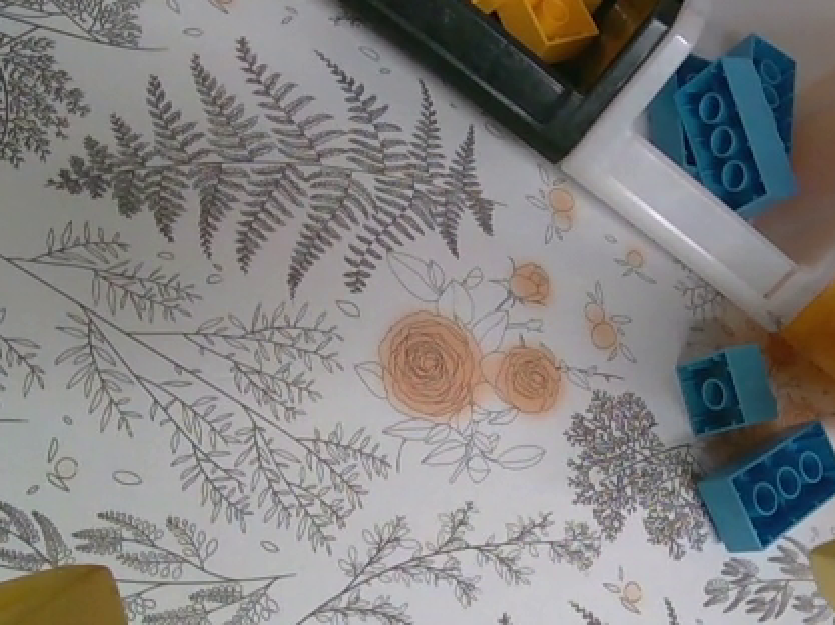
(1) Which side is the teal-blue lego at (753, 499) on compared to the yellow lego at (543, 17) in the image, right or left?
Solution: right
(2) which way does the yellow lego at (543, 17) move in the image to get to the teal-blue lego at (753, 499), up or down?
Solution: down
